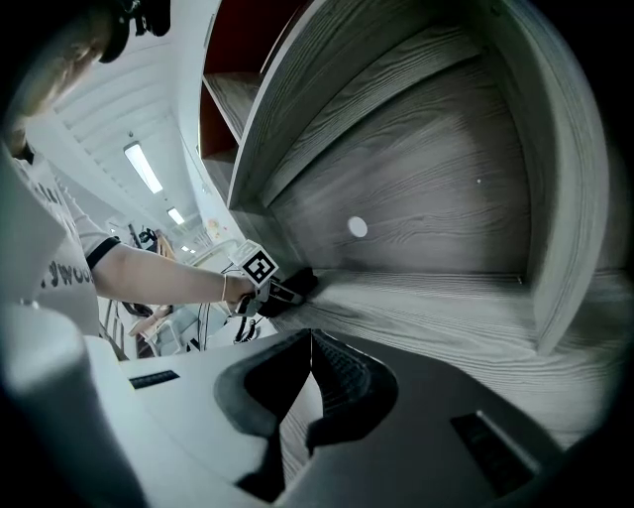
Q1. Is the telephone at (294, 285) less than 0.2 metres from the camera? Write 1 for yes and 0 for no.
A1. 0

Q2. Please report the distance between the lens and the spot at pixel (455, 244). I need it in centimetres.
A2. It's 18.1 centimetres away.

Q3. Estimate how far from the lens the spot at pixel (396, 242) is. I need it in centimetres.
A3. It's about 26.4 centimetres away.

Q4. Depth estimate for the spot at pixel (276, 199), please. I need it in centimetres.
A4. Close to 46.4 centimetres.

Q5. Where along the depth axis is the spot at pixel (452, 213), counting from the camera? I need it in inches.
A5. It's roughly 6.5 inches from the lens.

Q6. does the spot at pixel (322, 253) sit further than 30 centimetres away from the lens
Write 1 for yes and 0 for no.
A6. 1

